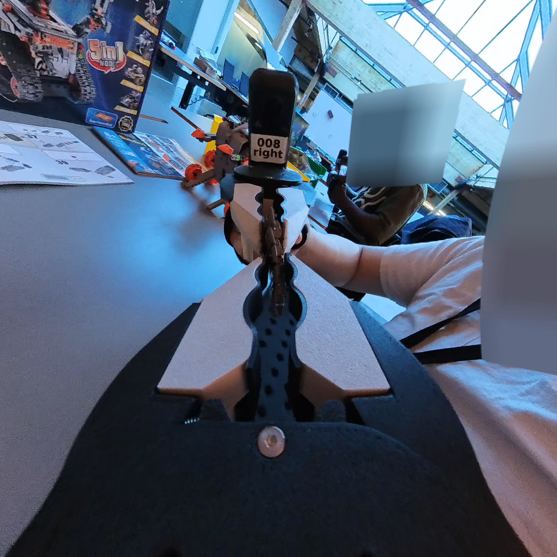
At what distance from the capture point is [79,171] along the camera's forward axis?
30.6 centimetres

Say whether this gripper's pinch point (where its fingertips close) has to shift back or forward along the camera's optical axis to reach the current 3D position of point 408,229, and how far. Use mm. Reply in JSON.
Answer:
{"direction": "forward", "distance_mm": 1242}

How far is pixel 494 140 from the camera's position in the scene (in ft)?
15.491

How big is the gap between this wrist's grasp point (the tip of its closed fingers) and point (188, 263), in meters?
0.194

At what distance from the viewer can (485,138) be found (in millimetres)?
4757

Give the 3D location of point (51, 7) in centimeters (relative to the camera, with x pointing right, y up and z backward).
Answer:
(-27.3, 32.6, -28.2)

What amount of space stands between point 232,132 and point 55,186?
256 mm

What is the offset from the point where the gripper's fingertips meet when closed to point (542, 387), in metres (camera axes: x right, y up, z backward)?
(0.201, -0.097, -0.024)

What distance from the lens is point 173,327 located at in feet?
0.276

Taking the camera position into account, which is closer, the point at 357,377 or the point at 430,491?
the point at 430,491

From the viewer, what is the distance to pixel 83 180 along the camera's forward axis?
0.300 metres

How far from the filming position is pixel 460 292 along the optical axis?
30.4 centimetres

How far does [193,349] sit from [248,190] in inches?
6.50

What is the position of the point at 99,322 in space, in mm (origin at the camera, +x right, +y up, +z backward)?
(-148, -36, -192)

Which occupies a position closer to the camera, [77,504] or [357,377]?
[77,504]

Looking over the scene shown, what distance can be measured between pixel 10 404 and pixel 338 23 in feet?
23.097

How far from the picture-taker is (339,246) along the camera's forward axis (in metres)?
0.438

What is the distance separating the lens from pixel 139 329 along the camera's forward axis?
0.208 meters

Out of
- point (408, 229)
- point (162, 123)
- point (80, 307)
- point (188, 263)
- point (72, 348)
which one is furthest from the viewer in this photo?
point (408, 229)

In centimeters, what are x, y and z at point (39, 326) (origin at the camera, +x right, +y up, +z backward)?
(-17.2, -3.5, -16.8)

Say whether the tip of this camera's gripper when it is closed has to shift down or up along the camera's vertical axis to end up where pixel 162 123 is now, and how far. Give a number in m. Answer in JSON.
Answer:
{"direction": "up", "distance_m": 0.418}

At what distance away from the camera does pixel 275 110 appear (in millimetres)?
224

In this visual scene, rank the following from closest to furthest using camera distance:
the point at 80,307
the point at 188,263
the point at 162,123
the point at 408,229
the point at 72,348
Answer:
1. the point at 72,348
2. the point at 80,307
3. the point at 188,263
4. the point at 162,123
5. the point at 408,229

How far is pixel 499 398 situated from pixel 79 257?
1.271 ft

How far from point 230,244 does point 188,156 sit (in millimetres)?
461

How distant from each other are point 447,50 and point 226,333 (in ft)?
25.206

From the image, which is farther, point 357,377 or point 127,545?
point 357,377
